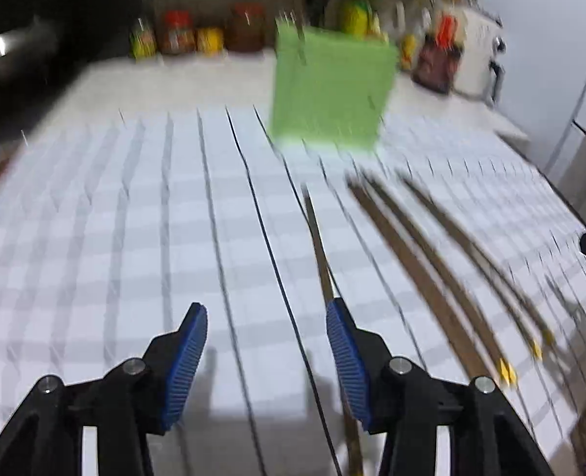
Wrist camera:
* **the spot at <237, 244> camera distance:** 0.225m.
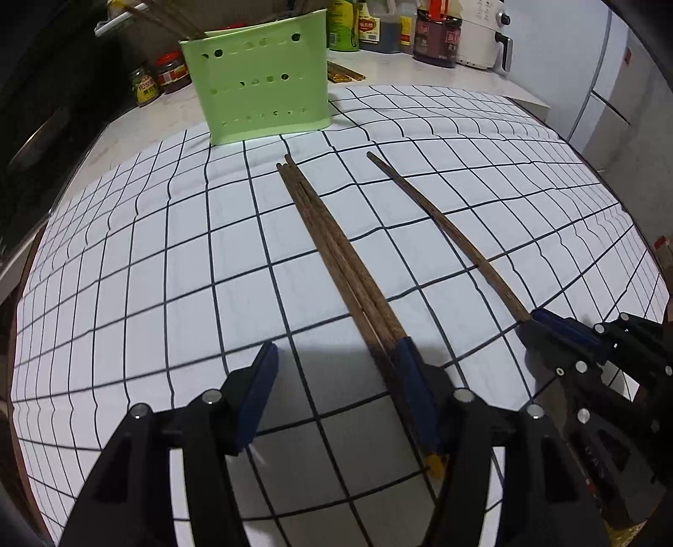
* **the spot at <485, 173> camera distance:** 0.206m.
